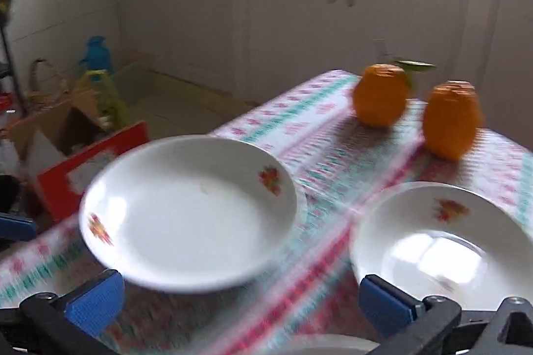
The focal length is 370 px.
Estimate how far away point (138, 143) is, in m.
0.878
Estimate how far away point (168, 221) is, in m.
0.313
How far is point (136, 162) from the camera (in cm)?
33.8
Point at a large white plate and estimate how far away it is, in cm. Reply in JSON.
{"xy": [188, 214], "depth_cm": 32.2}
